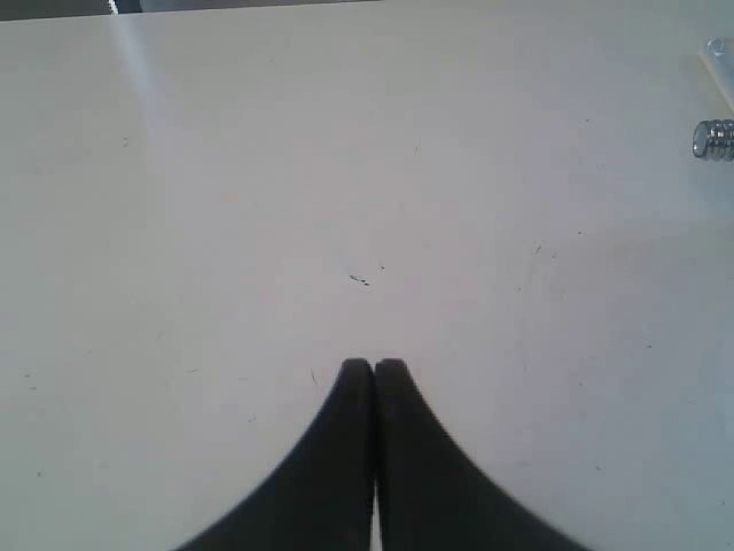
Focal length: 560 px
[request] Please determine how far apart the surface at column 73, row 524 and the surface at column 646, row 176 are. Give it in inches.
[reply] approx. 14.5 inches
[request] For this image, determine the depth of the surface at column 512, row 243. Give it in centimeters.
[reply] approx. 33.1 centimeters
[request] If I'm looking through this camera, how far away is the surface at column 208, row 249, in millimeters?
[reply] approx. 342 millimeters
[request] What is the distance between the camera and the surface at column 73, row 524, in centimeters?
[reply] approx. 22.3 centimeters
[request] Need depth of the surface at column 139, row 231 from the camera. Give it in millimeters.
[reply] approx. 359 millimeters
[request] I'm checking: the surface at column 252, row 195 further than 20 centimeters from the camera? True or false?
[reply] true
